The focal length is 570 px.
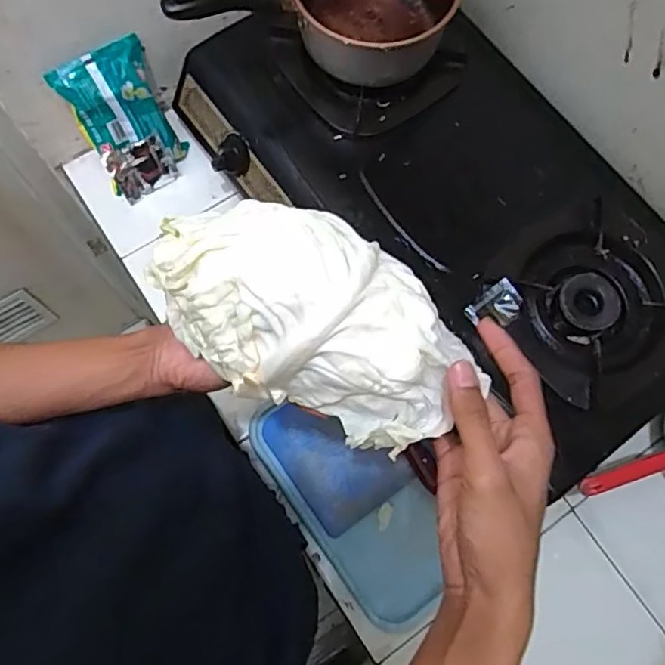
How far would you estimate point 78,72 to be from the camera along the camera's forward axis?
69.3cm

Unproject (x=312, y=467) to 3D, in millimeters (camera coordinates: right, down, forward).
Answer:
(-24, 162, 691)

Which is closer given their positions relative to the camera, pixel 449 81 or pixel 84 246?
pixel 449 81

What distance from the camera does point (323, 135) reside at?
70.8 cm

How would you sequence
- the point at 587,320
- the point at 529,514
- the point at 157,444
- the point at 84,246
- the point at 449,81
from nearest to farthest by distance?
the point at 529,514, the point at 157,444, the point at 587,320, the point at 449,81, the point at 84,246

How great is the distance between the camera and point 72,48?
674 mm

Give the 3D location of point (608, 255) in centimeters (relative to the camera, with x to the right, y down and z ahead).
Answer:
(32.5, -9.1, 67.5)

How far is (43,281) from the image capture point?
106.2 centimetres

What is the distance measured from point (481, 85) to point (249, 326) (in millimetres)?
536

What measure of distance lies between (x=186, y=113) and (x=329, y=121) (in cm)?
22.0

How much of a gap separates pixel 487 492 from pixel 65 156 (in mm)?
760

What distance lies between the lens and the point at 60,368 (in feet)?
1.422

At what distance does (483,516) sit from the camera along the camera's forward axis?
31.3 centimetres

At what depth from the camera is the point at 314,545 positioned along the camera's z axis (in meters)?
0.689

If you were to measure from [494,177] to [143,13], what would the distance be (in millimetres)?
471

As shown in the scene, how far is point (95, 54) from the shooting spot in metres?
0.693

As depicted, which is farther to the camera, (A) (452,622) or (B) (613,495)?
(B) (613,495)

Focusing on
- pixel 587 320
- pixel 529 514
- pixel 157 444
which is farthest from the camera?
pixel 587 320

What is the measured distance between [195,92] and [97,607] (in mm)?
667

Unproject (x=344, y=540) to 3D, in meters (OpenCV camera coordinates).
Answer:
(0.015, 0.244, 0.673)

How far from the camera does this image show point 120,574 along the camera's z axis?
31.0cm

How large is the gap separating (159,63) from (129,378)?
20.58 inches

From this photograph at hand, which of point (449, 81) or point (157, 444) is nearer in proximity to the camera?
point (157, 444)
